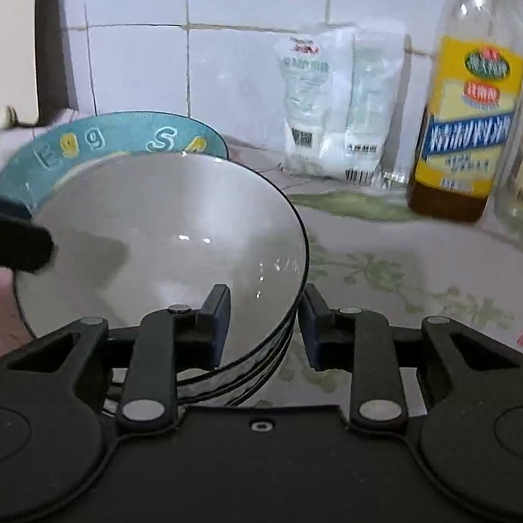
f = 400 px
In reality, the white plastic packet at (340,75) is 0.10 m wide.
